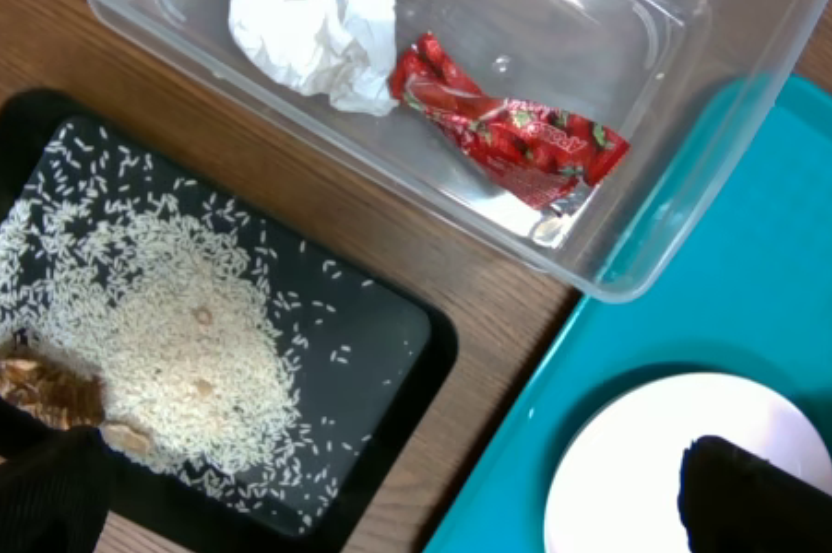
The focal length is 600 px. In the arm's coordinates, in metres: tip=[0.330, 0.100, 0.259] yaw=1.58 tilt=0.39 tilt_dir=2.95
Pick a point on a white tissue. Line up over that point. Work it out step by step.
White tissue: at (312, 6)
Where the gripper would land: (361, 271)
Offset right in the picture ~ -0.026 m
Offset up in the picture ~ 0.140 m
Picture right, in the arm's axes = (cos(yaw), sin(yaw)) = (cos(1.58), sin(1.58)) = (-0.009, 1.000)
Picture up, in the arm's axes = (-sin(yaw), cos(yaw)) = (-1.000, -0.009)
Move = offset right * picture right + offset up * picture up = -0.026 * (-0.009, 1.000) + 0.140 * (-1.000, -0.009) = (-0.140, -0.027) m
New position = tip + move = (0.330, 0.100) + (-0.140, -0.027) = (0.190, 0.073) m
Length of the move = sqrt((-0.140)**2 + (-0.027)**2) = 0.143 m
Lined up already (within 0.02 m)? 0.143 >= 0.02, so no
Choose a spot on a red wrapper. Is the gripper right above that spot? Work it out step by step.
Red wrapper: at (541, 148)
Where the gripper would land: (361, 271)
Offset right in the picture ~ 0.092 m
Offset up in the picture ~ 0.069 m
Picture right, in the arm's axes = (cos(yaw), sin(yaw)) = (cos(1.58), sin(1.58)) = (-0.009, 1.000)
Picture up, in the arm's axes = (-sin(yaw), cos(yaw)) = (-1.000, -0.009)
Move = offset right * picture right + offset up * picture up = 0.092 * (-0.009, 1.000) + 0.069 * (-1.000, -0.009) = (-0.070, 0.091) m
New position = tip + move = (0.330, 0.100) + (-0.070, 0.091) = (0.260, 0.191) m
Length of the move = sqrt((-0.070)**2 + 0.091**2) = 0.115 m
Lined up (within 0.02 m)? 0.115 >= 0.02, so no
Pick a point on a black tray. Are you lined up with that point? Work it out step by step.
Black tray: at (373, 393)
Where the gripper would land: (361, 271)
Offset right in the picture ~ 0.007 m
Offset up in the picture ~ -0.075 m
Picture right, in the arm's axes = (cos(yaw), sin(yaw)) = (cos(1.58), sin(1.58)) = (-0.009, 1.000)
Picture up, in the arm's axes = (-sin(yaw), cos(yaw)) = (-1.000, -0.009)
Move = offset right * picture right + offset up * picture up = 0.007 * (-0.009, 1.000) + (-0.075) * (-1.000, -0.009) = (0.075, 0.008) m
New position = tip + move = (0.330, 0.100) + (0.075, 0.008) = (0.405, 0.108) m
Length of the move = sqrt(0.075**2 + 0.008**2) = 0.075 m
Lined up (within 0.02 m)? 0.075 >= 0.02, so no
